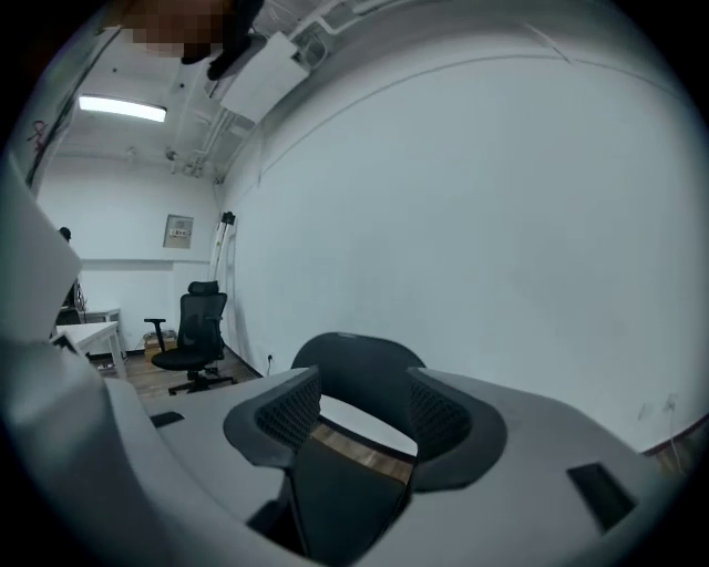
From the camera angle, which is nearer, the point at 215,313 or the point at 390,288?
the point at 390,288

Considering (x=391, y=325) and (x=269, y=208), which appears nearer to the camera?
(x=391, y=325)

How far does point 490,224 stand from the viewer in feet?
1.485

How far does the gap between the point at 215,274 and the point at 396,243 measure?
195.2 cm

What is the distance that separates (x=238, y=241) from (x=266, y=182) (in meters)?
0.767

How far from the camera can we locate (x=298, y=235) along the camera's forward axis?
0.993 metres

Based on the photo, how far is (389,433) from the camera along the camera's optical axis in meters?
0.669

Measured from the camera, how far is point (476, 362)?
1.558 feet

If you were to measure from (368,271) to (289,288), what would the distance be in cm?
59.0

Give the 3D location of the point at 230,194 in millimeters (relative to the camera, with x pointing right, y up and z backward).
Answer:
(-1844, 1311, -1943)

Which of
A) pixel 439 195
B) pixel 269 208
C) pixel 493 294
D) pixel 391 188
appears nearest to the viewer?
pixel 493 294

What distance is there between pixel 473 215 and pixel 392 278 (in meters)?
0.376

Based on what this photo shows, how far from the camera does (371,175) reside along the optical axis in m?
0.700

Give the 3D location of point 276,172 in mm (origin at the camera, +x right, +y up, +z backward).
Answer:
(-688, 955, -1198)

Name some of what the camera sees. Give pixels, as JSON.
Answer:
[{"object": "backrest", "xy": [360, 371]}]

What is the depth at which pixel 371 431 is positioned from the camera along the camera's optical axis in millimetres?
726

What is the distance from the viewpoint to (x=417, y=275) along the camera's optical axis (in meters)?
0.600

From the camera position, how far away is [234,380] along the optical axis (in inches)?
49.46
